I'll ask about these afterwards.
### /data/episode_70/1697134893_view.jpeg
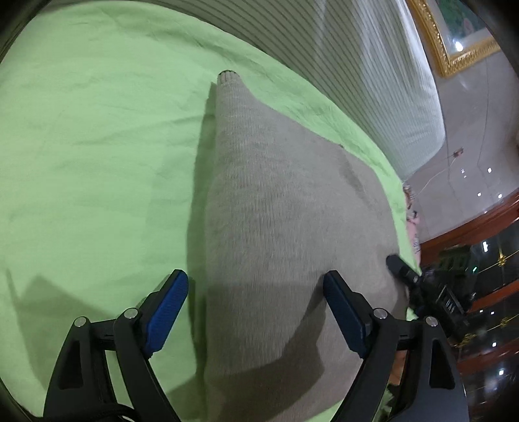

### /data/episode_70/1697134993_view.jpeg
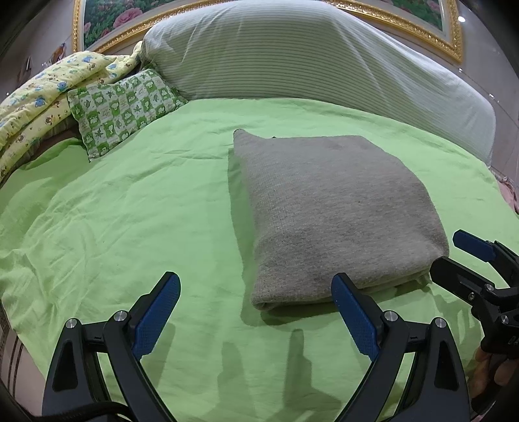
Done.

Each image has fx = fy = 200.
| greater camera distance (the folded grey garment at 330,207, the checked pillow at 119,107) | the checked pillow |
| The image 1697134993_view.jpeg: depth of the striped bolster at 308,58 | 44.7 centimeters |
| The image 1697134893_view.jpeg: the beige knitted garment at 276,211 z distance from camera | 12.0 centimeters |
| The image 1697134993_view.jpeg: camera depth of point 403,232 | 16.7 centimeters |
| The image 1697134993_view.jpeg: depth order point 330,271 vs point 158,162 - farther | point 158,162 |
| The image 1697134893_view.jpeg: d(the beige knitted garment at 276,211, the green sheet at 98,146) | 13.2 centimeters |
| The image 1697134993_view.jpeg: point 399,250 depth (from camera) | 15.8 centimeters |
